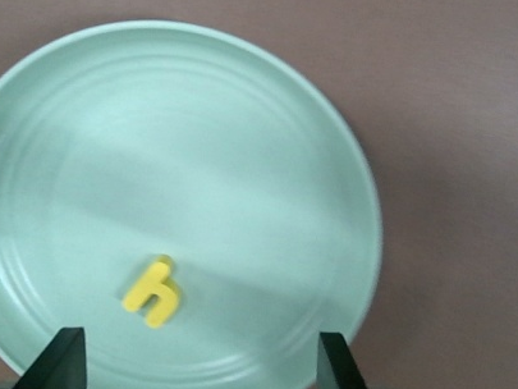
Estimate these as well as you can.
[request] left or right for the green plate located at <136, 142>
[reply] Hmm, left.
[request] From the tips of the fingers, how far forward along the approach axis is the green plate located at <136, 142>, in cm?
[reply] The green plate located at <136, 142>: 7.8 cm.
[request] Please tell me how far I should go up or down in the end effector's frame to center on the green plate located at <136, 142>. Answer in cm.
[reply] Go 7.2 cm up.
